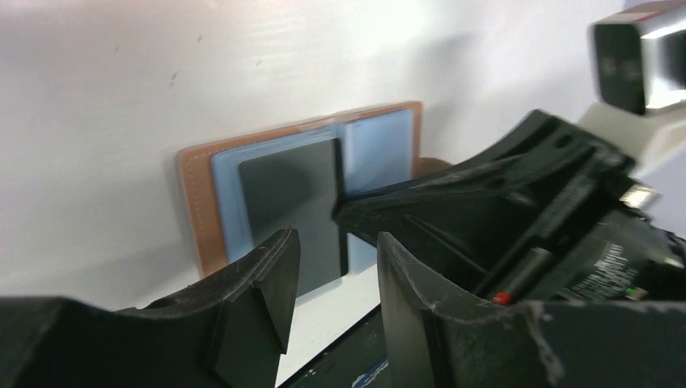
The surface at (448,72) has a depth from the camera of 25.1 cm.
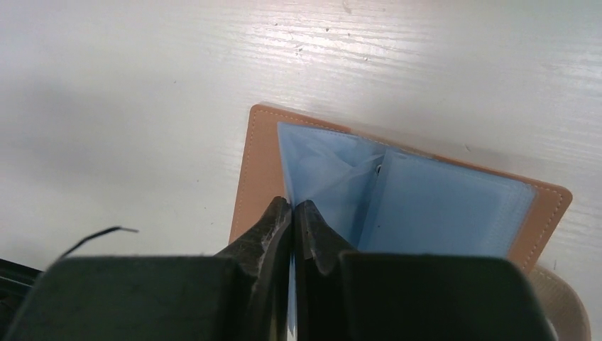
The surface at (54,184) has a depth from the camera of 22.7 cm.
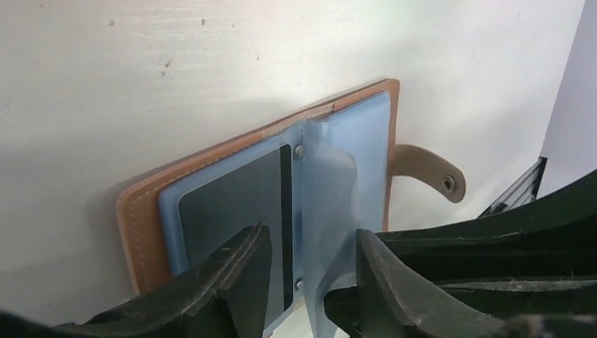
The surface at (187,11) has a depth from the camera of 12.8 cm.
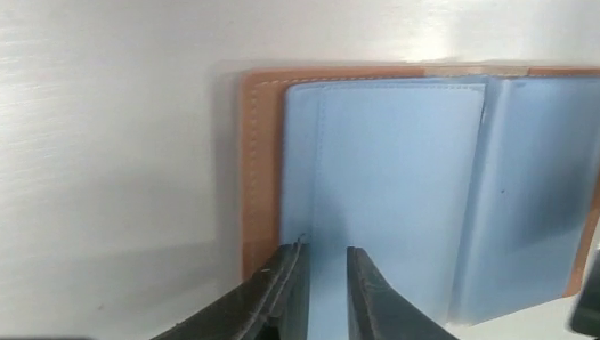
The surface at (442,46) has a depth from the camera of 15.5 cm.
